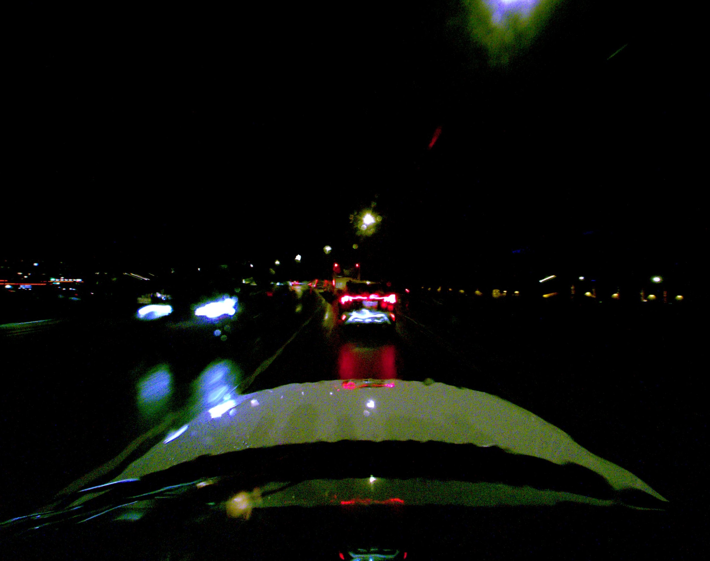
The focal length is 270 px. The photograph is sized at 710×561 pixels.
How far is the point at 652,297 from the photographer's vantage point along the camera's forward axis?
17.0 ft

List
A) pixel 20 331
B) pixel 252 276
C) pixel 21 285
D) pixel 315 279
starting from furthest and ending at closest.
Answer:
1. pixel 21 285
2. pixel 315 279
3. pixel 252 276
4. pixel 20 331

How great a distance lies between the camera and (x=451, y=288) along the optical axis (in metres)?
15.1

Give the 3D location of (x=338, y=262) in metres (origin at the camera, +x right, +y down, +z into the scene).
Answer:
(-1.89, -1.38, 23.14)

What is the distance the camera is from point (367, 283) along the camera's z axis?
7382 millimetres

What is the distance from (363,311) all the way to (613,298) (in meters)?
5.83

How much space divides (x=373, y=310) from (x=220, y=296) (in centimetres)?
427

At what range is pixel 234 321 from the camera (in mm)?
6953

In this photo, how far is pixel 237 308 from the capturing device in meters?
7.07

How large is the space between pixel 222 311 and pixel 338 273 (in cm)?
1641

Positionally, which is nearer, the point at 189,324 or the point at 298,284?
the point at 189,324

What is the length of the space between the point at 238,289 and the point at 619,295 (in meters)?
10.4

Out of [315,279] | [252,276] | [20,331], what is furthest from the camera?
[315,279]

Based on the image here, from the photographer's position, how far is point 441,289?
16.5 metres

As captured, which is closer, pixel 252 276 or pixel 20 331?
pixel 20 331

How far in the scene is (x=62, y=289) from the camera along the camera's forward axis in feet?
27.6

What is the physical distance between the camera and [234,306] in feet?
23.2

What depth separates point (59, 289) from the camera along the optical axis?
27.6ft

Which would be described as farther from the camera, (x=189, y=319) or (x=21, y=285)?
(x=21, y=285)

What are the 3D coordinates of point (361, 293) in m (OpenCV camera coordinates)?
(0.03, 0.40, 7.18)

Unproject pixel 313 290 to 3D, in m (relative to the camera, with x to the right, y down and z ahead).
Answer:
(-9.96, 2.50, 56.96)

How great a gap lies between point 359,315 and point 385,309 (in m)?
0.72

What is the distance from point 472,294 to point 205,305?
11308 mm
